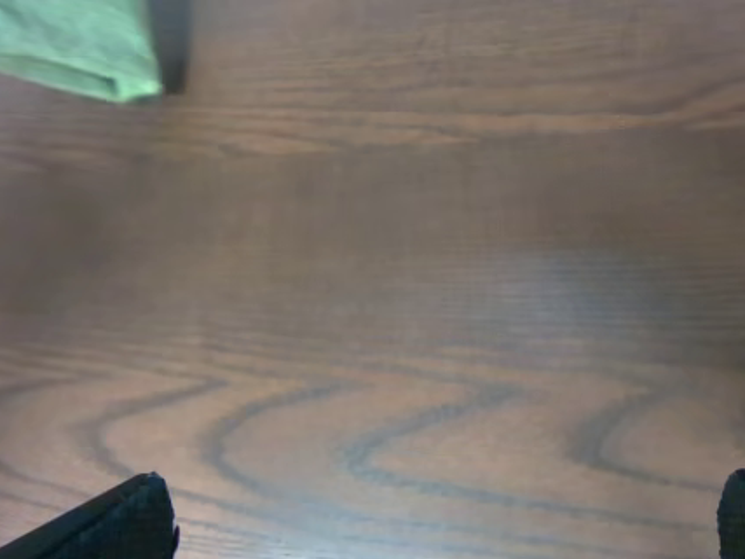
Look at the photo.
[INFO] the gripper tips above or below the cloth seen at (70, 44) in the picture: below
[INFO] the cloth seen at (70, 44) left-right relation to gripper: left
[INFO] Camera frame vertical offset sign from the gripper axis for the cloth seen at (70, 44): up
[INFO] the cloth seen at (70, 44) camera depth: 389mm
